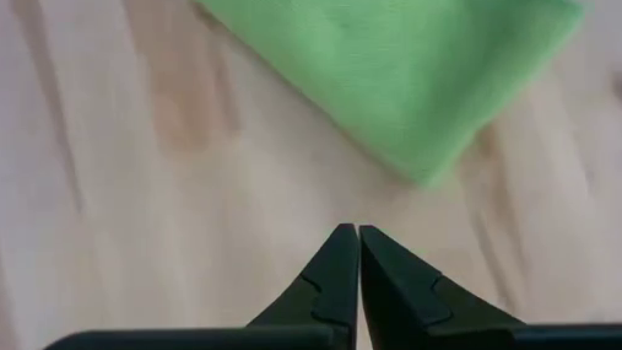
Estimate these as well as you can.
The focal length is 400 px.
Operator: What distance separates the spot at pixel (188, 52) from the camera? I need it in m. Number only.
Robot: 0.202
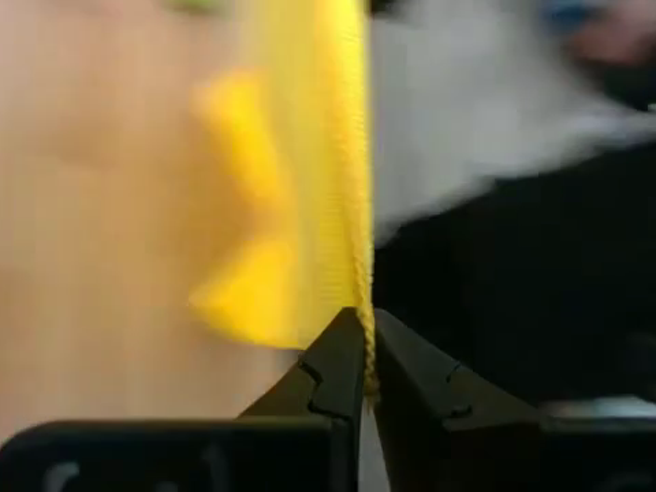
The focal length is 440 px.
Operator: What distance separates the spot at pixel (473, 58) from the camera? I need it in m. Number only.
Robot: 1.862
